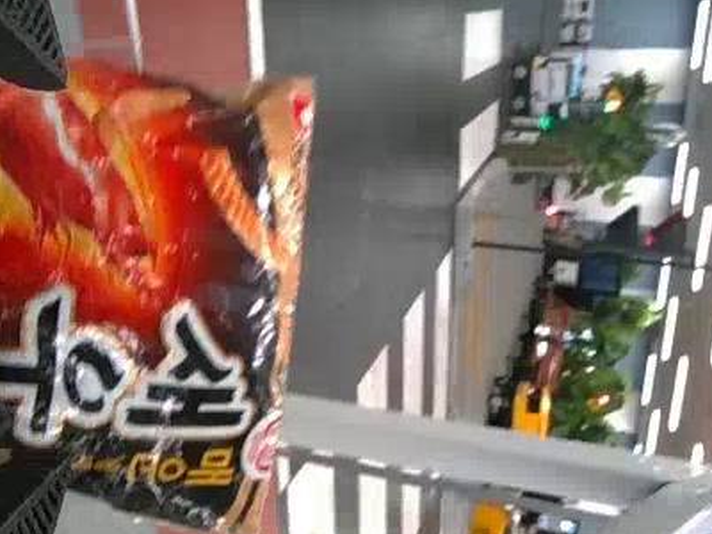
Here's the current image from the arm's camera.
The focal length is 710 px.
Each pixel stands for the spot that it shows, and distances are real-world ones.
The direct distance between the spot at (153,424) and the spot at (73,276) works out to 5.3 cm.
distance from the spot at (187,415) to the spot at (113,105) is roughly 10.0 cm
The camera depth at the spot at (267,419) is 24.7 cm.
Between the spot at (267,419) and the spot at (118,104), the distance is 11.7 cm.
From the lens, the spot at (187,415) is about 22.5 cm away.
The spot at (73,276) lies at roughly 20.3 cm from the camera.
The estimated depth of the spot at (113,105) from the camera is 21.1 cm.
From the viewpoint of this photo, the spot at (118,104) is 21.2 cm away.
